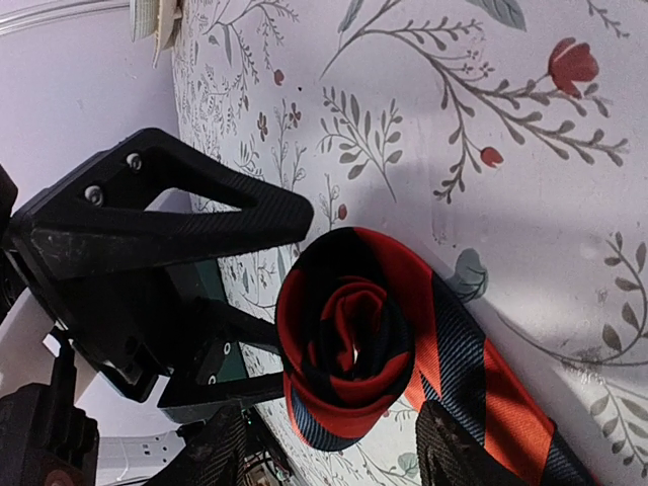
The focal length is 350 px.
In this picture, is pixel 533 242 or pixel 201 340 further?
pixel 201 340

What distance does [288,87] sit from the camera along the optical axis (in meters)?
0.159

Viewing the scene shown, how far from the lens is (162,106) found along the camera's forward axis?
55.2 centimetres

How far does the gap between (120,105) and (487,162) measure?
63.8 cm

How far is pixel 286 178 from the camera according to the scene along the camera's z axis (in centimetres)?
18.6

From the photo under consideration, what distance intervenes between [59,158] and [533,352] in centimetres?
68.1

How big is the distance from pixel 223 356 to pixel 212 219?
0.098 m

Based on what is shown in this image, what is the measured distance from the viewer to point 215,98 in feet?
0.928

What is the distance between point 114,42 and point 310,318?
0.661 m

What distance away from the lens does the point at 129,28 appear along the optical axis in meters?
0.488

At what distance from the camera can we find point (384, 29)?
0.095m

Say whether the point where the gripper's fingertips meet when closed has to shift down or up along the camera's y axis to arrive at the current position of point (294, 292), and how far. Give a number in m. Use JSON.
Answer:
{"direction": "up", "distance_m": 0.035}

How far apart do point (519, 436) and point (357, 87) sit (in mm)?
123

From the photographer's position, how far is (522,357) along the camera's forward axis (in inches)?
3.13

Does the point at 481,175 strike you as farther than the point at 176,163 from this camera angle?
No

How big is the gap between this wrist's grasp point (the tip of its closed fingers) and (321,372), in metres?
0.015

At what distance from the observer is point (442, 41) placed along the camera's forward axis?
0.078 meters

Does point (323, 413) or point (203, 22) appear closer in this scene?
point (323, 413)

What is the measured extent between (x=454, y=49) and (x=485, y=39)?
0.010m

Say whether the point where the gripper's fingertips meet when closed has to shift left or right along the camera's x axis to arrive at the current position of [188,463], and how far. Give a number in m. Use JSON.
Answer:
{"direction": "left", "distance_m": 0.031}

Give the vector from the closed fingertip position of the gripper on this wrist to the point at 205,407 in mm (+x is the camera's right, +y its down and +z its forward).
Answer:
(-52, 18, 35)

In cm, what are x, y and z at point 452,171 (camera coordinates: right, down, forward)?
(3.4, -1.9, 8.9)

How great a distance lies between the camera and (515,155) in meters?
0.071

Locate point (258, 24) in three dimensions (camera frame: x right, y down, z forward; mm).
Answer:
(-39, -125, 172)

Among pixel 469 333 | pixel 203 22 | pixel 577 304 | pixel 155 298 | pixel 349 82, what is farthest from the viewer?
pixel 203 22

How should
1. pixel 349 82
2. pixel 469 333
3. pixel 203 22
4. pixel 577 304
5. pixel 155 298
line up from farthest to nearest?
pixel 203 22 → pixel 155 298 → pixel 349 82 → pixel 469 333 → pixel 577 304

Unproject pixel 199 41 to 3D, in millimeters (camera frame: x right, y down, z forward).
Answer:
(-129, -204, 298)
